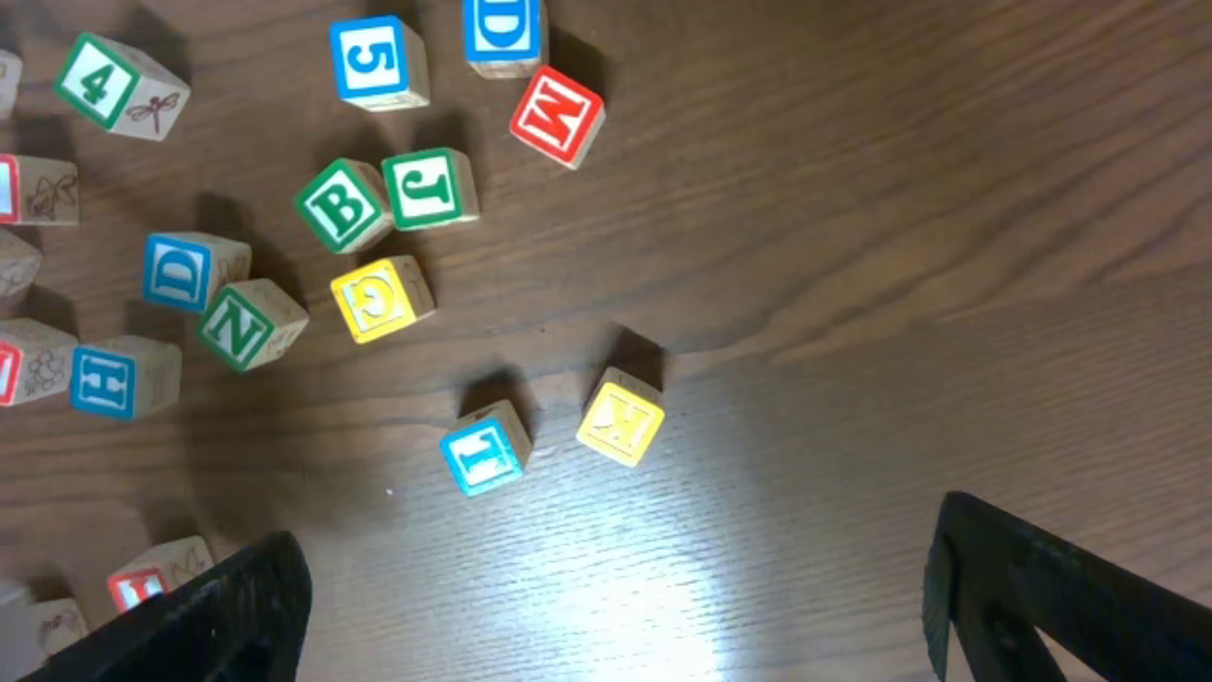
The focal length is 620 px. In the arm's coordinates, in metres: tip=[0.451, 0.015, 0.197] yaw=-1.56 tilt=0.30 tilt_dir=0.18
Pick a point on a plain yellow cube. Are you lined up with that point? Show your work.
Plain yellow cube: pixel (625, 417)
Going straight down, the gripper lands at: (623, 355)
Error right in the image ≈ 0.002 m
Error up in the image ≈ -0.024 m
Image right, in the arm's axes = (cos(yaw), sin(yaw)) = (cos(-1.56), sin(-1.56)) = (0.011, -1.000)
Image up, in the arm's axes = (-sin(yaw), cos(yaw)) = (1.000, 0.011)
Move = error right * image right + error up * image up = 0.002 * (0.011, -1.000) + (-0.024) * (1.000, 0.011) = (-0.024, -0.002) m
Goal = tip + move = (0.451, 0.015) + (-0.024, -0.002) = (0.427, 0.013) m
Distance to move = sqrt((-0.024)^2 + (-0.002)^2) = 0.024 m
Lined up (within 0.02 m)? 0.024 >= 0.02, so no
